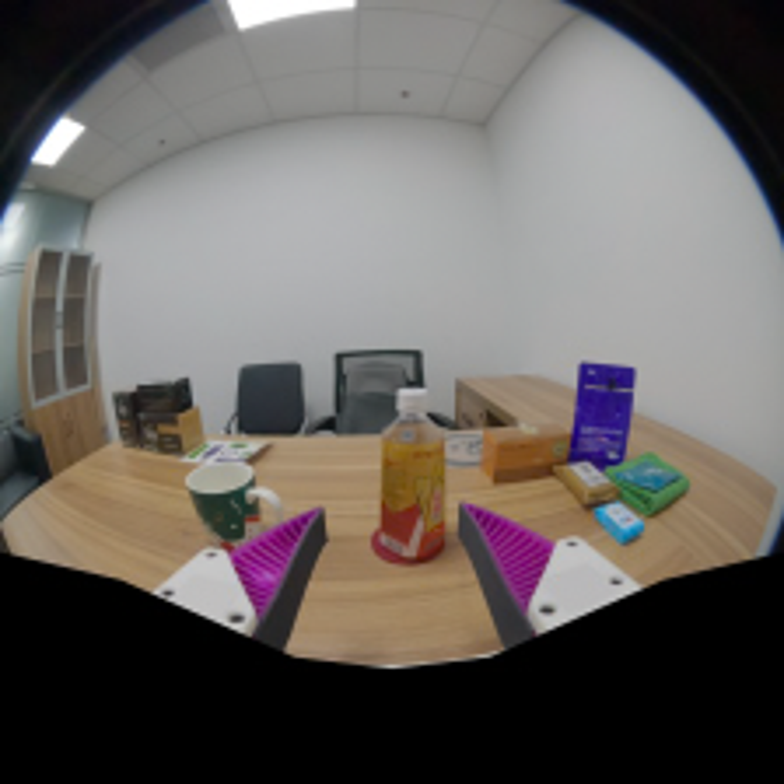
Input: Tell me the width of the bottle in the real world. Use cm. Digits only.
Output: 6
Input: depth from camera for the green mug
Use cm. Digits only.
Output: 27
